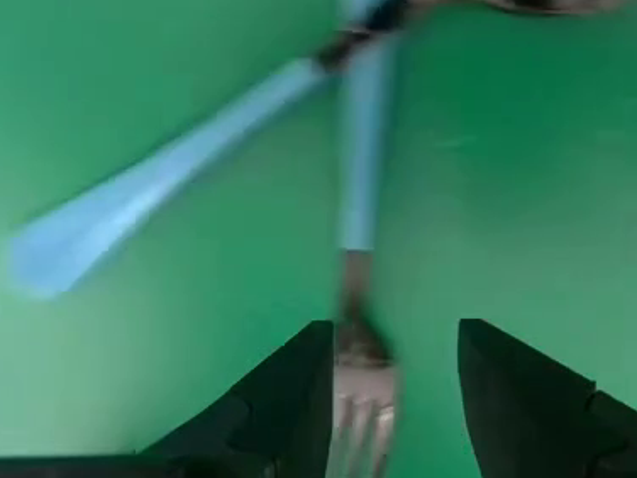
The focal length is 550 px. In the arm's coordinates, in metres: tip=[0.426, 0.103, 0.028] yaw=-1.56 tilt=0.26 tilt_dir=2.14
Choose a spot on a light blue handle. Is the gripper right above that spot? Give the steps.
Light blue handle: pixel (65, 243)
Where the gripper would land: (422, 280)
Error right in the image: about -0.094 m
Error up in the image: about 0.002 m
Image right, in the arm's axes = (cos(yaw), sin(yaw)) = (cos(-1.56), sin(-1.56)) = (0.011, -1.000)
Image up, in the arm's axes = (-sin(yaw), cos(yaw)) = (1.000, 0.011)
Move = error right * image right + error up * image up = -0.094 * (0.011, -1.000) + 0.002 * (1.000, 0.011) = (0.001, 0.094) m
Goal = tip + move = (0.426, 0.103) + (0.001, 0.094) = (0.427, 0.197) m
Length of the move = sqrt(0.001^2 + 0.094^2) = 0.094 m
Lined up (within 0.02 m)? 0.094 >= 0.02, so no
